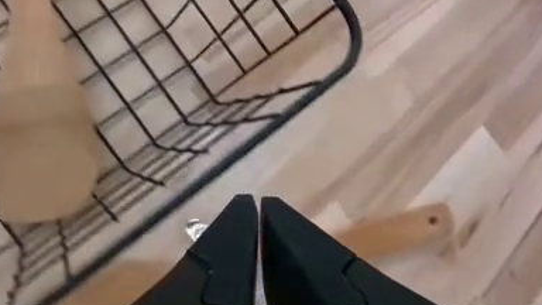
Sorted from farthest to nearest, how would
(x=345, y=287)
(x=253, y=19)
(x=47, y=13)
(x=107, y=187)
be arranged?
1. (x=253, y=19)
2. (x=107, y=187)
3. (x=47, y=13)
4. (x=345, y=287)

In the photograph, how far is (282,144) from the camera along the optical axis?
12.99 inches

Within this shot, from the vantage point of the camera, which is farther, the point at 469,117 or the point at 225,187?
the point at 469,117

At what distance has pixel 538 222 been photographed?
417 mm

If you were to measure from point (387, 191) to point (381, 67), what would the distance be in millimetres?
97

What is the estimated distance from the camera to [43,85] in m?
0.242

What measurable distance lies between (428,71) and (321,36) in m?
0.099

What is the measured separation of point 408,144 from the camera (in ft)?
1.223

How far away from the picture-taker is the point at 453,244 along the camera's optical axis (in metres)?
0.379

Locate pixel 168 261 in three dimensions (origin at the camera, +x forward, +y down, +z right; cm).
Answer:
(28.7, 7.0, -6.6)

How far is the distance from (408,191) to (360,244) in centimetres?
6.2

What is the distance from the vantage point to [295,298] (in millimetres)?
75

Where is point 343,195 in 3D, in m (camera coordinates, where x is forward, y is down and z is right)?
(0.345, 0.031, 0.052)

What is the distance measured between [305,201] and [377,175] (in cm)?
6.4

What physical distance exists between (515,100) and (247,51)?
24.9cm

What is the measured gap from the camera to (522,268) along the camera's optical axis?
1.326 feet

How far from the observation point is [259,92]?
0.327 meters

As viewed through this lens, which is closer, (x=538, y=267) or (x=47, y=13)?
(x=47, y=13)

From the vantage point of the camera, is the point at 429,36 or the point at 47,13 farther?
the point at 429,36

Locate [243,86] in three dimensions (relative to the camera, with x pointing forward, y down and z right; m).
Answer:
(0.323, -0.046, -0.020)

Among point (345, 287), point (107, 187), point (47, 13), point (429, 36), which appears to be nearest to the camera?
point (345, 287)

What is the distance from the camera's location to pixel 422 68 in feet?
1.273

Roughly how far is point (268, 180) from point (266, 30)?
0.358ft
